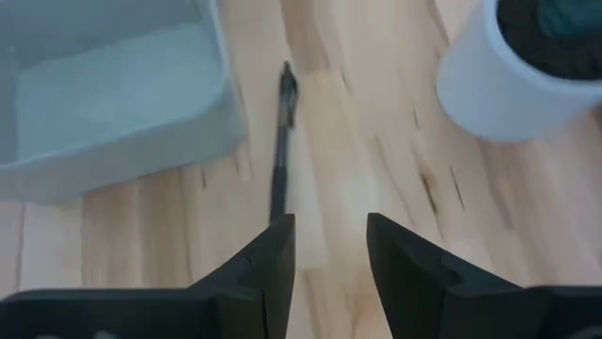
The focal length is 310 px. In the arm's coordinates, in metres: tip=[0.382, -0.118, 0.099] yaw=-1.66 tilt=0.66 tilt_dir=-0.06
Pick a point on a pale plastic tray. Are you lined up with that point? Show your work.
Pale plastic tray: pixel (119, 111)
Spot straight below the gripper: (320, 244)
Offset right in the picture: about -0.160 m
Offset up in the picture: about 0.103 m
Picture right, in the arm's axes = (cos(yaw), sin(yaw)) = (cos(-1.66), sin(-1.66)) = (-0.089, -0.996)
Picture up, in the arm's axes = (-sin(yaw), cos(yaw)) = (0.996, -0.089)
Move = offset right * picture right + offset up * picture up = -0.160 * (-0.089, -0.996) + 0.103 * (0.996, -0.089) = (0.117, 0.150) m
New position = tip + move = (0.382, -0.118) + (0.117, 0.150) = (0.499, 0.032) m
Distance to move = sqrt(0.117^2 + 0.150^2) = 0.190 m
Lined up (within 0.02 m)? 0.190 >= 0.02, so no
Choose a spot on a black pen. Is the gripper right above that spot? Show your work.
Black pen: pixel (289, 92)
Spot straight below the gripper: (320, 244)
Offset right in the picture: about -0.024 m
Offset up in the picture: about 0.119 m
Picture right, in the arm's axes = (cos(yaw), sin(yaw)) = (cos(-1.66), sin(-1.66)) = (-0.089, -0.996)
Picture up, in the arm's axes = (-sin(yaw), cos(yaw)) = (0.996, -0.089)
Move = offset right * picture right + offset up * picture up = -0.024 * (-0.089, -0.996) + 0.119 * (0.996, -0.089) = (0.121, 0.013) m
New position = tip + move = (0.382, -0.118) + (0.121, 0.013) = (0.503, -0.105) m
Distance to move = sqrt(0.121^2 + 0.013^2) = 0.122 m
Lined up (within 0.02 m)? 0.122 >= 0.02, so no
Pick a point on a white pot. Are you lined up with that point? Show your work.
White pot: pixel (506, 102)
Spot straight below the gripper: (320, 244)
Offset right in the picture: about 0.115 m
Offset up in the picture: about 0.083 m
Picture right, in the arm's axes = (cos(yaw), sin(yaw)) = (cos(-1.66), sin(-1.66)) = (-0.089, -0.996)
Picture up, in the arm's axes = (-sin(yaw), cos(yaw)) = (0.996, -0.089)
Move = offset right * picture right + offset up * picture up = 0.115 * (-0.089, -0.996) + 0.083 * (0.996, -0.089) = (0.072, -0.122) m
New position = tip + move = (0.382, -0.118) + (0.072, -0.122) = (0.454, -0.240) m
Distance to move = sqrt(0.072^2 + (-0.122)^2) = 0.142 m
Lined up (within 0.02 m)? 0.142 >= 0.02, so no
